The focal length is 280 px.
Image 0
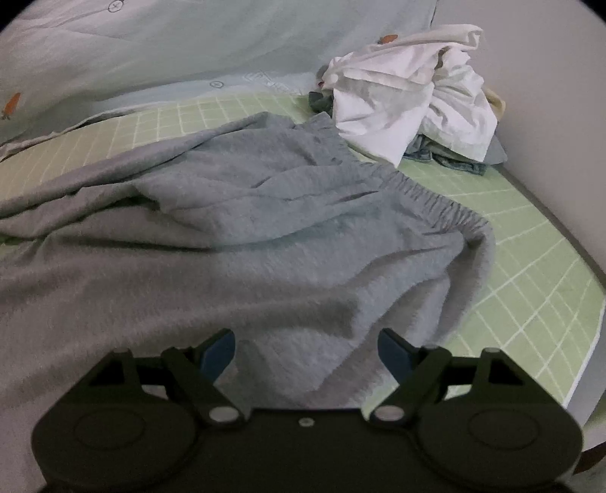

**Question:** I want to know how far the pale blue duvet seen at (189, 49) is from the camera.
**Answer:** Around 38.8 cm.

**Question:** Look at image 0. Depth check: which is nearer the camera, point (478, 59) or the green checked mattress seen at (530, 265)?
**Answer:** The green checked mattress seen at (530, 265).

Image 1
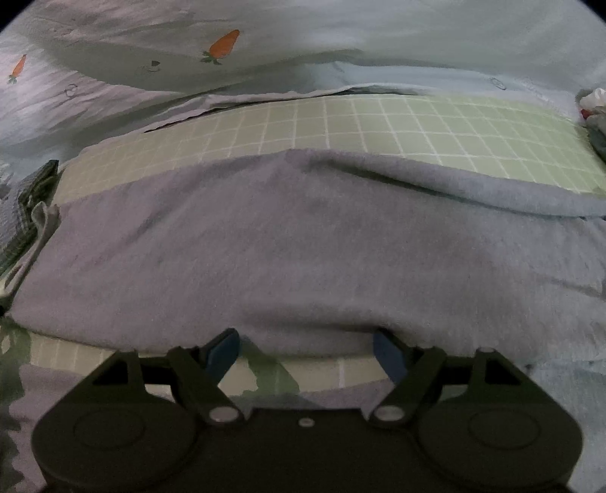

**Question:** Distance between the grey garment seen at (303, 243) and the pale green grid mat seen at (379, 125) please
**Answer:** Around 21.3 cm.

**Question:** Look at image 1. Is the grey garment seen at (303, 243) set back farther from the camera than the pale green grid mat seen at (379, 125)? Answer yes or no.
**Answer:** No.

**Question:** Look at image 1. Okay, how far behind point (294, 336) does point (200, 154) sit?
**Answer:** Around 16.5 cm.

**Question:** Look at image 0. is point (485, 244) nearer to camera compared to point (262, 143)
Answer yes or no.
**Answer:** Yes.

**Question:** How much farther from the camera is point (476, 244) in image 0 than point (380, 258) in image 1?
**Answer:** 8.4 cm.

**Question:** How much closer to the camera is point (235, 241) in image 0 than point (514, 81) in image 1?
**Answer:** 10.7 cm.

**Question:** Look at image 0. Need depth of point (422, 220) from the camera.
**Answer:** Around 28.2 cm.

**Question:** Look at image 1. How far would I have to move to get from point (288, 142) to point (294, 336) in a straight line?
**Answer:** Around 23.3 cm.

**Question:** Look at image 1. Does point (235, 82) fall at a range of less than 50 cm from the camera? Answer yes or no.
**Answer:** Yes.

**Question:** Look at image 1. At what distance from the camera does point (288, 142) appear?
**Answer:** Around 30.3 cm.

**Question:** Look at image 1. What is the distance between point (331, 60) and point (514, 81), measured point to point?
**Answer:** Around 34.0 cm.

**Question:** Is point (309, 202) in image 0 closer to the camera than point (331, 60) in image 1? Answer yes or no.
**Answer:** Yes.

